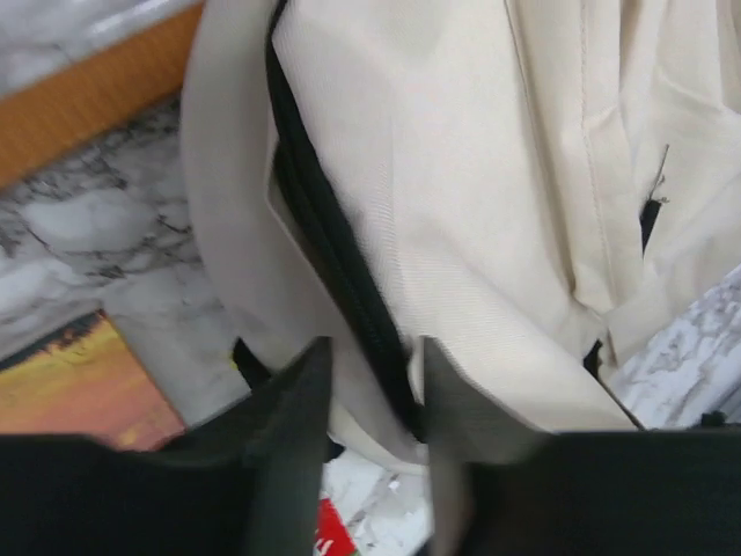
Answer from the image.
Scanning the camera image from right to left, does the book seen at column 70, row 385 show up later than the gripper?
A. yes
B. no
A
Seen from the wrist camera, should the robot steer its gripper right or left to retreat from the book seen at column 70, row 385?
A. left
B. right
B
